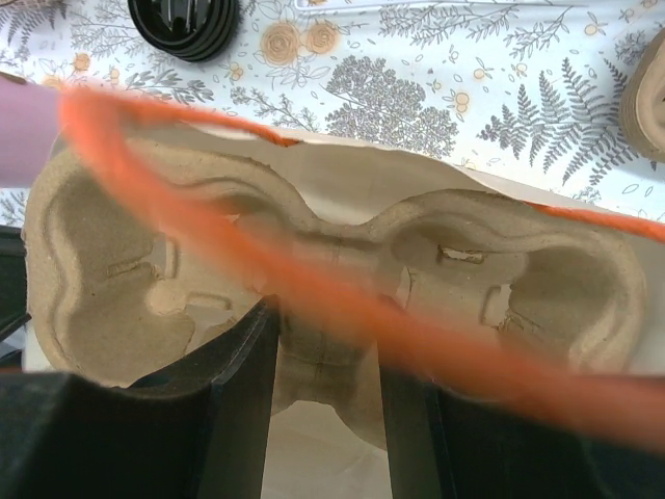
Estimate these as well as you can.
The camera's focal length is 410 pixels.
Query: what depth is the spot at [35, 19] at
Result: 45.4 centimeters.
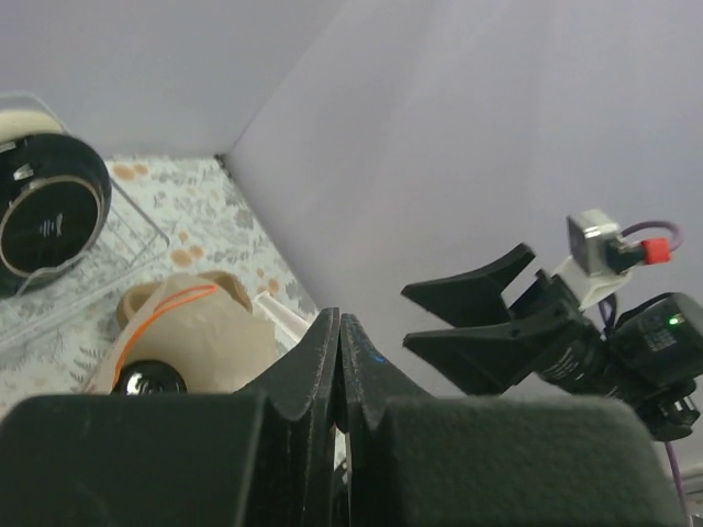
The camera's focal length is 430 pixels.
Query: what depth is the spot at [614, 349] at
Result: 33.9 centimeters.
